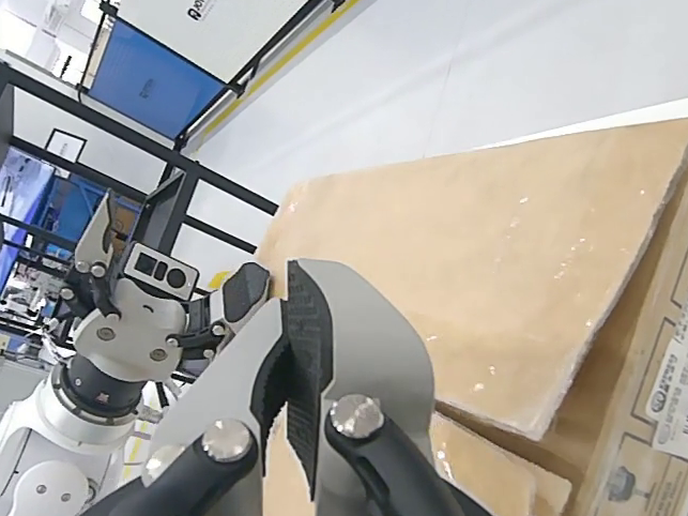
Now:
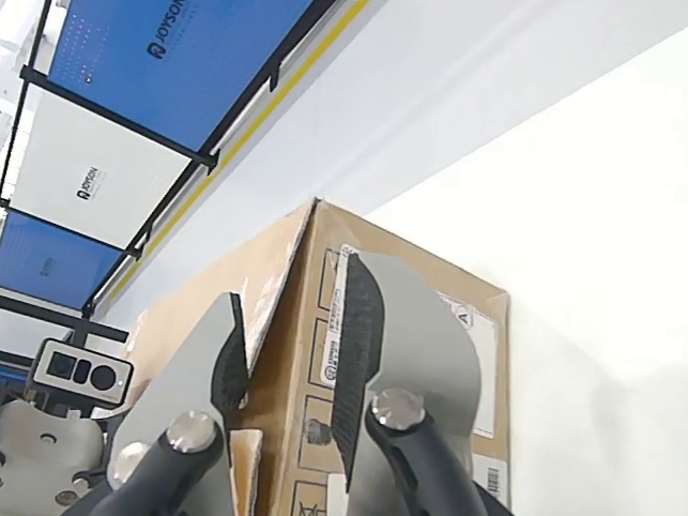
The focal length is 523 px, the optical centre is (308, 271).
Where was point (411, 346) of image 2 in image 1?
moved
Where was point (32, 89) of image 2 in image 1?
out of view
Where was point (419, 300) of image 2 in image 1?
moved
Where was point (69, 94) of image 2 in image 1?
out of view
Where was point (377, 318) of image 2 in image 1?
moved
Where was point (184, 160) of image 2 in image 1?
out of view
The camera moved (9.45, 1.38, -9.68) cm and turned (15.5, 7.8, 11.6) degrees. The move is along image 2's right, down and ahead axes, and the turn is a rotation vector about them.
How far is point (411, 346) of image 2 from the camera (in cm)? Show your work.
In image 1: it moved, so can't triangulate
Depth ~ 9.5 cm
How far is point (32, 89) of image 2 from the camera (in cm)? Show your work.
In image 1: out of view, so can't triangulate
Depth ~ 266.5 cm
